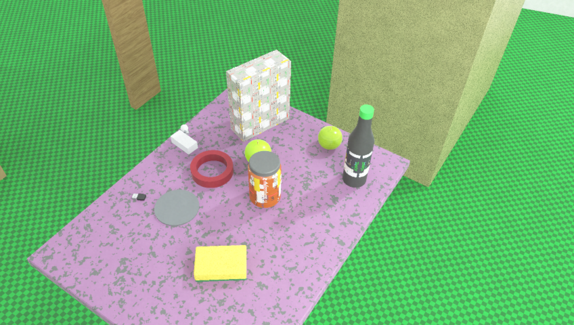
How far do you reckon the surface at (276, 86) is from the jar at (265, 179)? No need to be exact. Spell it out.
one foot
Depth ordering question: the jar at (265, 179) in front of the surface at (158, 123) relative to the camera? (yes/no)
yes
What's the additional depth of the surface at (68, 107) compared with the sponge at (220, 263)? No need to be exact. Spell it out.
five feet
